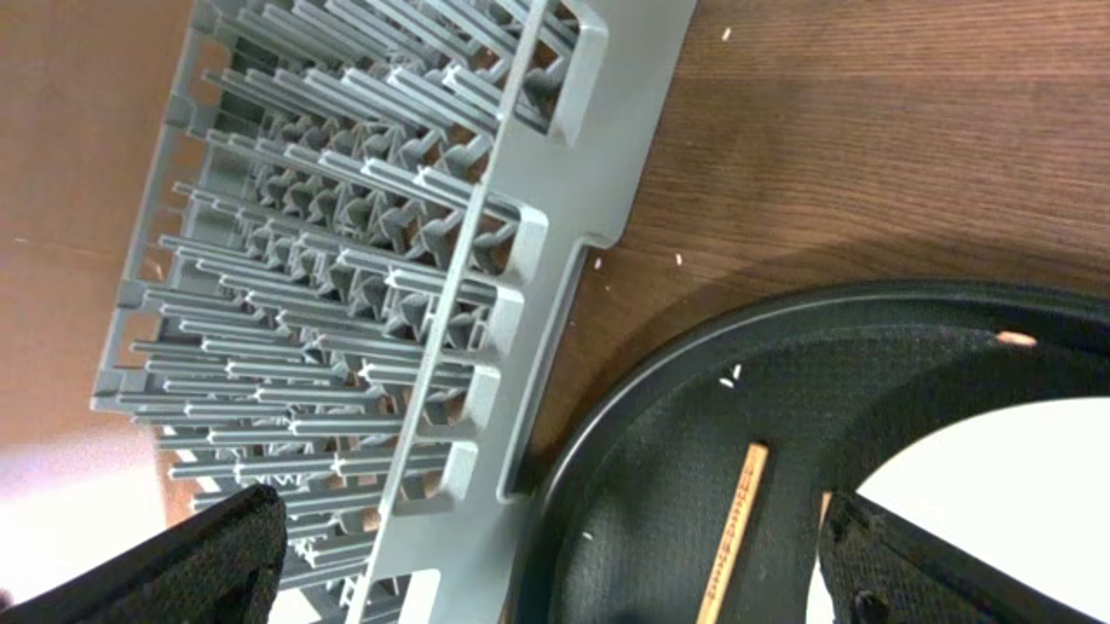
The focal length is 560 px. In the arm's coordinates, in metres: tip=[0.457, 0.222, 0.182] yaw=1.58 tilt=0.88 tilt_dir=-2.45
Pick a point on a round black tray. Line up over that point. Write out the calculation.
Round black tray: pixel (876, 361)
Where the gripper would land: (813, 465)
Offset right in the picture ≈ 0.028 m
Offset up in the picture ≈ 0.043 m
Picture right, in the arm's axes = (cos(yaw), sin(yaw)) = (cos(1.58), sin(1.58)) = (-0.009, 1.000)
Picture up, in the arm's axes = (-sin(yaw), cos(yaw)) = (-1.000, -0.009)
Move = offset right × picture right + offset up × picture up = 0.028 × (-0.009, 1.000) + 0.043 × (-1.000, -0.009) = (-0.043, 0.028) m
Target = tip + move = (0.457, 0.222) + (-0.043, 0.028) = (0.414, 0.250) m
Length of the move = √((-0.043)² + 0.028²) = 0.051 m
Lined up before moving (within 0.02 m)? 0.051 ≥ 0.02, so no
